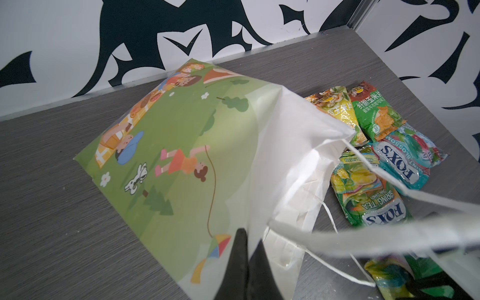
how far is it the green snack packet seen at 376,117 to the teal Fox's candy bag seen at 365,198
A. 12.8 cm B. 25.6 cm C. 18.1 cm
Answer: C
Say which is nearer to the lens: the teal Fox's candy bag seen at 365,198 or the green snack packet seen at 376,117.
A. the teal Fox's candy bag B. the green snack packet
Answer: A
